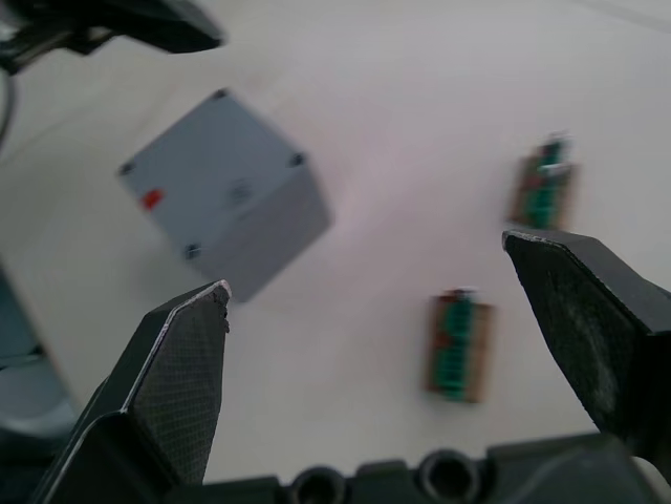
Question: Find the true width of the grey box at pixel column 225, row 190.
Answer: 6.8 cm.

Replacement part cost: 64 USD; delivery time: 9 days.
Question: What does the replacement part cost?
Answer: 64 USD

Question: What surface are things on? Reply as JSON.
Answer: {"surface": "plain, pale tabletop"}

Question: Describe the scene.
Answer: A gripper with dark, open jaws is held above a pale surface. A grey box with dark corner fasteners and a small red mark sits on the left, and two small green-and-brown parts lie on the right. The objects on the surface look a little blurry.

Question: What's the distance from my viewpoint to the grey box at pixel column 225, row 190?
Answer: 17.4 cm.

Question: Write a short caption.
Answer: A robot gripper hovers over a pale table with a grey box and two small green-and-brown parts.

